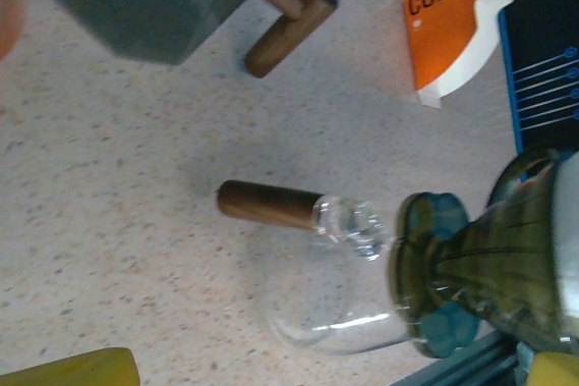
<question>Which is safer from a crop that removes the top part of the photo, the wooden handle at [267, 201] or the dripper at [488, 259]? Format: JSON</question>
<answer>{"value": "the dripper"}</answer>
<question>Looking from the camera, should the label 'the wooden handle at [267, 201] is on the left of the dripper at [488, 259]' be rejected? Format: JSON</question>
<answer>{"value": "no"}</answer>
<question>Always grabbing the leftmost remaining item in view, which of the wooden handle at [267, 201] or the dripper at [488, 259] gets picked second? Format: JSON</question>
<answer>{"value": "the dripper"}</answer>
